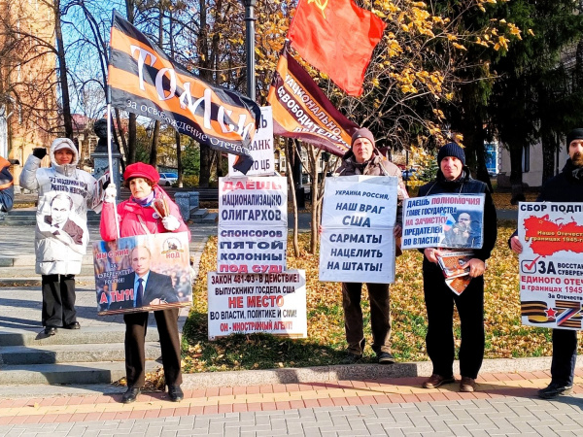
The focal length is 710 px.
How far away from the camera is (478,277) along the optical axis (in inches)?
236

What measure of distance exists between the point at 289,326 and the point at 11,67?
24.2m

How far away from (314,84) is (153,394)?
3510 millimetres

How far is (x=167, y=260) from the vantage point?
19.3 ft

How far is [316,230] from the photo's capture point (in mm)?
13113

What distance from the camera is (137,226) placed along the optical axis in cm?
596

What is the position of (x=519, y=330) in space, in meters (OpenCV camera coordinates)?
(2.45, 1.21, 7.77)

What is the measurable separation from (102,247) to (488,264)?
8.07 metres

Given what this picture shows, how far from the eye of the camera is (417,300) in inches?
372

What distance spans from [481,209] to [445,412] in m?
1.65

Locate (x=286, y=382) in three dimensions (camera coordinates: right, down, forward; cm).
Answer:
(-5, 149, 647)

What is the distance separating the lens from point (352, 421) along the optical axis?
537cm

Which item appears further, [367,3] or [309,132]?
[367,3]

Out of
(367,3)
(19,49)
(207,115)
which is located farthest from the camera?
(19,49)

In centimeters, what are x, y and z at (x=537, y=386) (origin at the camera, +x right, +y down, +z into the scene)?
(212, 145, 624)

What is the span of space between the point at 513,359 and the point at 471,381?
0.85 m

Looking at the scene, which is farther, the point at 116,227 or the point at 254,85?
the point at 254,85

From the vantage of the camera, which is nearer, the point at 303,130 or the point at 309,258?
the point at 303,130

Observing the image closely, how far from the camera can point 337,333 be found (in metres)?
7.69

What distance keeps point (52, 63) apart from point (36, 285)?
23852mm

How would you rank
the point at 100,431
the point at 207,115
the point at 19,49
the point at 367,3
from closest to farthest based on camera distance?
the point at 100,431, the point at 207,115, the point at 367,3, the point at 19,49

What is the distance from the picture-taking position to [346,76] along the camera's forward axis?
26.8 ft

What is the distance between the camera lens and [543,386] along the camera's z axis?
20.5 feet
